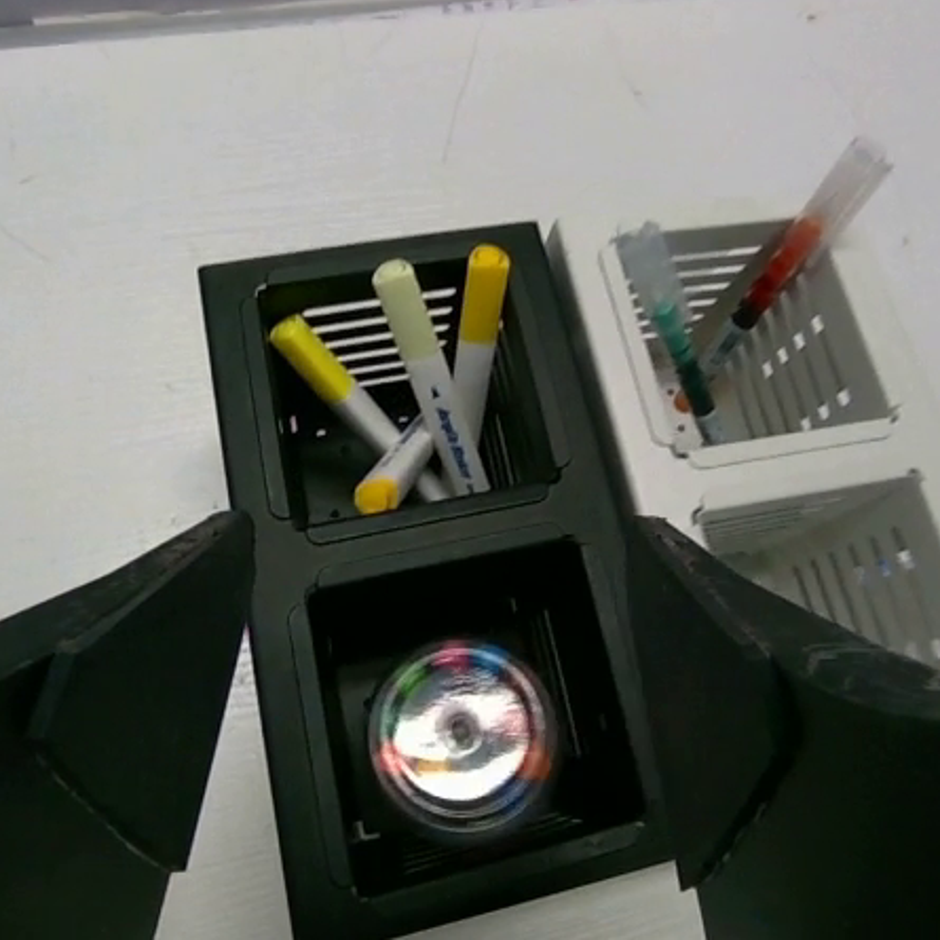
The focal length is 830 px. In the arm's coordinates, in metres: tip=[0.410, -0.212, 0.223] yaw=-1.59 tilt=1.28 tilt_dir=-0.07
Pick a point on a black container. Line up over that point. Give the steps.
Black container: pixel (516, 565)
Spot straight below the gripper: (379, 674)
Gap right in the image ≈ 0.033 m
Gap up in the image ≈ 0.018 m
Image right, in the arm's axes = (cos(yaw), sin(yaw)) = (cos(-1.59), sin(-1.59)) = (-0.019, -1.000)
Image up, in the arm's axes = (-sin(yaw), cos(yaw)) = (1.000, -0.019)
Move = gap right × image right + gap up × image up = 0.033 × (-0.019, -1.000) + 0.018 × (1.000, -0.019) = (0.017, -0.033) m
Goal = tip + move = (0.410, -0.212) + (0.017, -0.033) = (0.427, -0.245) m
Distance to move = √(0.017² + (-0.033)²) = 0.037 m
Lined up to begin with (within 0.02 m)? 0.037 ≥ 0.02, so no
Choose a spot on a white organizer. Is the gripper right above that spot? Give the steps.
White organizer: pixel (835, 497)
Spot straight below the gripper: (379, 674)
Gap right in the image ≈ 0.132 m
Gap up in the image ≈ 0.041 m
Image right, in the arm's axes = (cos(yaw), sin(yaw)) = (cos(-1.59), sin(-1.59)) = (-0.019, -1.000)
Image up, in the arm's axes = (-sin(yaw), cos(yaw)) = (1.000, -0.019)
Move = gap right × image right + gap up × image up = 0.132 × (-0.019, -1.000) + 0.041 × (1.000, -0.019) = (0.038, -0.133) m
Goal = tip + move = (0.410, -0.212) + (0.038, -0.133) = (0.448, -0.345) m
Distance to move = √(0.038² + (-0.133)²) = 0.138 m
Lined up (within 0.02 m)? 0.138 ≥ 0.02, so no
